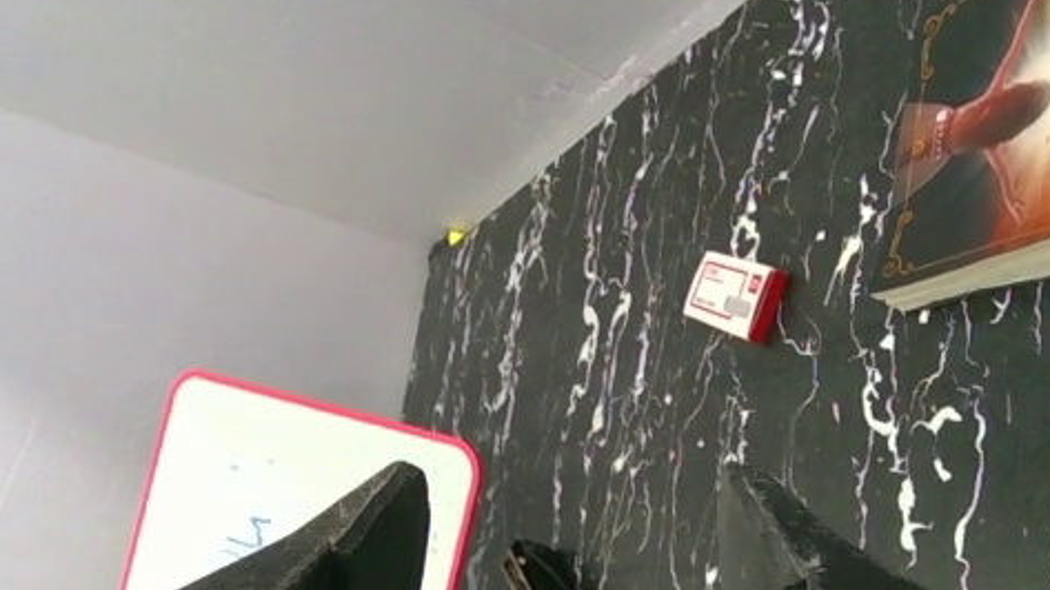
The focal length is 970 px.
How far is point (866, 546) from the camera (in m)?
0.396
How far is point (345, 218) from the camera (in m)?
1.030
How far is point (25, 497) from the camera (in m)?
0.845
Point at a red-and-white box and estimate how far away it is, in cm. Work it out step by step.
Pixel: (738, 287)
Edge pixels: (723, 332), (747, 260)
Size in pixels = sqrt((747 - 723)**2 + (332 - 260)**2) = 76 px
Real size ~ 4.0 cm
Depth = focal length * real size / size in pixels = 970 * 4.0 / 76 = 51.1 cm
